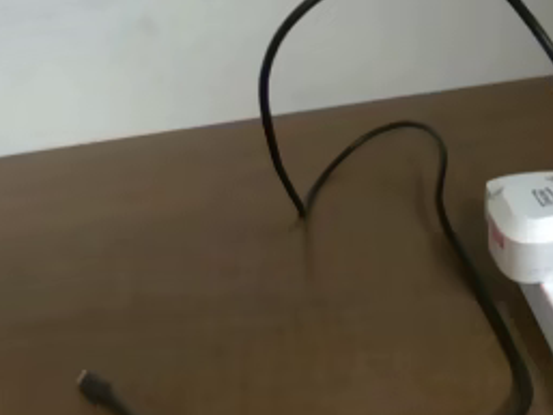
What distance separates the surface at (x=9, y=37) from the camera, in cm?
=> 58.8 cm
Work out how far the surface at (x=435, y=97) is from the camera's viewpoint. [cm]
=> 62.5 cm
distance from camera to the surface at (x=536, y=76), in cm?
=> 63.7 cm
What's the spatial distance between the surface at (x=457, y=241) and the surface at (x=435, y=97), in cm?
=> 22.9 cm
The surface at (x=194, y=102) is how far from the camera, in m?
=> 0.628 m
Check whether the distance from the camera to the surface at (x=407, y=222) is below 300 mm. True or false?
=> False
